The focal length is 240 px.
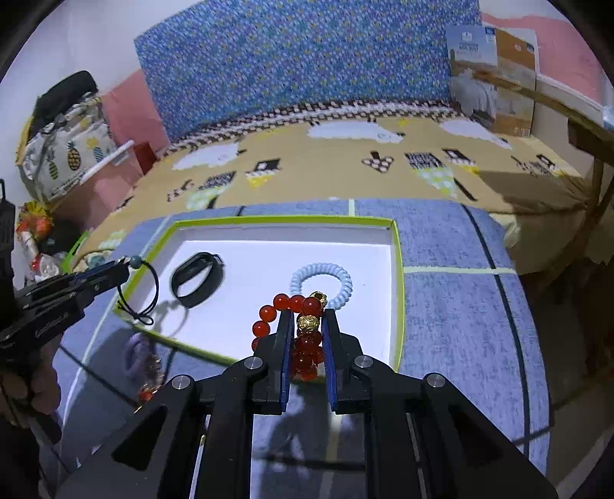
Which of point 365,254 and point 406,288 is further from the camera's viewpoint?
point 365,254

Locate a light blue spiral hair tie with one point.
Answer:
(338, 280)

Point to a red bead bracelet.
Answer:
(281, 301)

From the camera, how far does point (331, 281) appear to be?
21.7cm

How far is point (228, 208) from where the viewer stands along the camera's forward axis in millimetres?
344

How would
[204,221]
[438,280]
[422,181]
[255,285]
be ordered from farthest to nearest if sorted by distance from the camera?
[422,181], [204,221], [255,285], [438,280]

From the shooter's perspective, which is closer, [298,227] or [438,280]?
[438,280]

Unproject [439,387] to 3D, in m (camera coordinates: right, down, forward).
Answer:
(0.041, 0.040, 0.056)

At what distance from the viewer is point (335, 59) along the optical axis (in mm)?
861

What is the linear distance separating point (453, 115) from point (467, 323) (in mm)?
1138

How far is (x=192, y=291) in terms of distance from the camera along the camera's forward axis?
215mm

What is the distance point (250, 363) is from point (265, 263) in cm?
18.0

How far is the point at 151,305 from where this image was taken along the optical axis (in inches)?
8.76

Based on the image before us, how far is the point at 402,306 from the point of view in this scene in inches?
6.20

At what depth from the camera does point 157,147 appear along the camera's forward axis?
117.6 centimetres

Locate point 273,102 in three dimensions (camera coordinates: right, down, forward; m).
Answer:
(-0.169, -0.821, 1.052)

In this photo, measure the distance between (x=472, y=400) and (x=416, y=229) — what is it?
18.9cm

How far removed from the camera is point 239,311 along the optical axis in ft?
0.692

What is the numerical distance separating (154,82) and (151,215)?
1.099 meters
